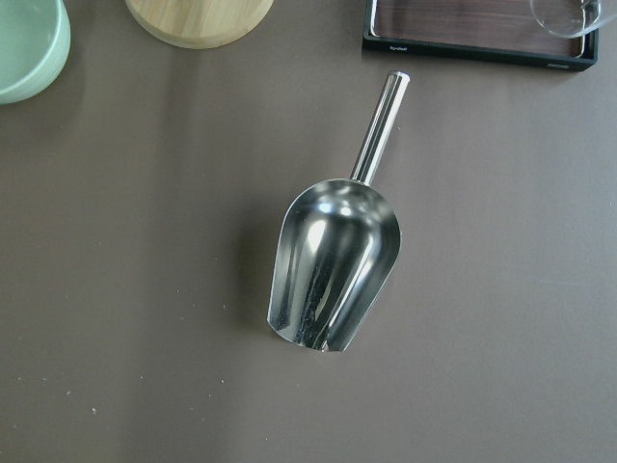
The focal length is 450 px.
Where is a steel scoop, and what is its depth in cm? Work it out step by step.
Location: (339, 240)
Endpoints: (298, 195), (397, 220)
Size in the image = √((397 - 298)² + (220 - 195)²) = 102 px
Real size ≈ 8.2 cm
Depth = focal length × real size / size in the image = 450 × 8.2 / 102 = 36.2 cm
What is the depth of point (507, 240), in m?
0.40
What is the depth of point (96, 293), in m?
0.39
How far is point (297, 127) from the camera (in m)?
0.41
